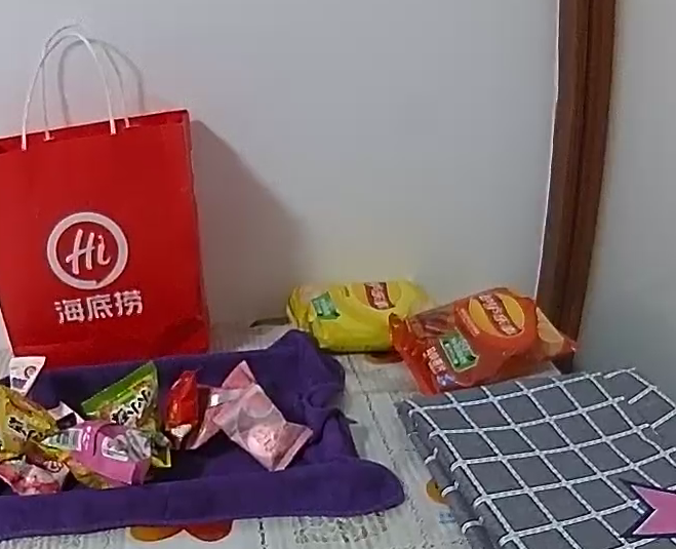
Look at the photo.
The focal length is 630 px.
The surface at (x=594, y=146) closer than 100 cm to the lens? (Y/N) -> Y
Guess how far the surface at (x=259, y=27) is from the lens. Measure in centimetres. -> about 67.8 cm
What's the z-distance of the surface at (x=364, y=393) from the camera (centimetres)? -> about 64.4 cm
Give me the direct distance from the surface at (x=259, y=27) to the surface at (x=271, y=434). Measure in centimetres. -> about 44.8 cm
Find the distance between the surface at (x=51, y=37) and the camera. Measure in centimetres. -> about 62.4 cm
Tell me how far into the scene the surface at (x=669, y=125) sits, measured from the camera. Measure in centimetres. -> about 62.9 cm
